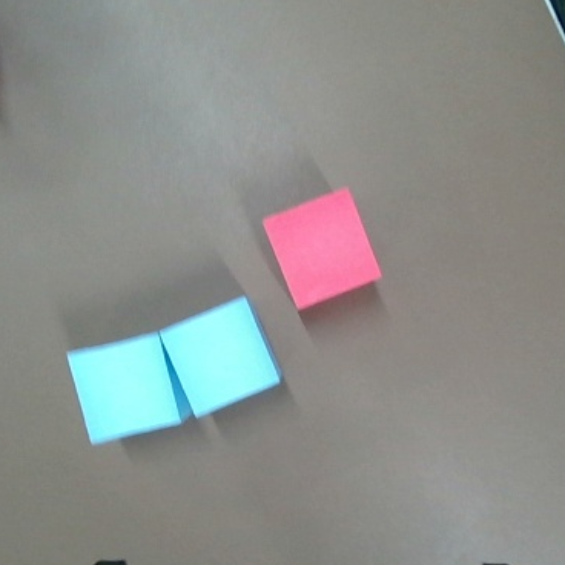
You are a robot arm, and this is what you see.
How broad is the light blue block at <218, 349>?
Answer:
61 millimeters
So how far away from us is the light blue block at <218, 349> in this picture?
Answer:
387 millimeters
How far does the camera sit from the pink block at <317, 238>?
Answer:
384 millimeters
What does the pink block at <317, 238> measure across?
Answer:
59 millimeters
